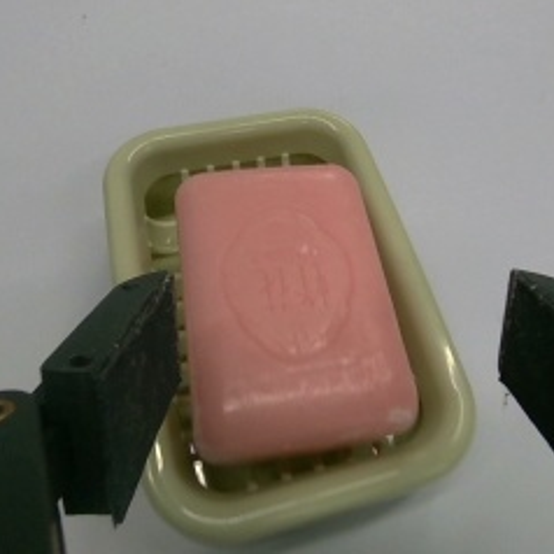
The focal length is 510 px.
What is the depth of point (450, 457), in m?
0.123
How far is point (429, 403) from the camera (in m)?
0.135
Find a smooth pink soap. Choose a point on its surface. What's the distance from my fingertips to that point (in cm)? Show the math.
Where the fingertips would meet: pixel (329, 308), depth ~ 11.4 cm
Smooth pink soap: pixel (294, 310), depth ~ 12.6 cm
Forward = object depth - fingertip depth = 12.6 - 11.4 = 1.2 cm
Right of the fingertips ~ -0.8 cm
Down from the fingertips ~ 0.1 cm
Total distance = sqrt(forward**2 + right**2 + down**2) = sqrt(1.2**2 + (-0.8)**2 + 0.1**2) = 1.4 cm
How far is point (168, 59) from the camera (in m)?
0.225
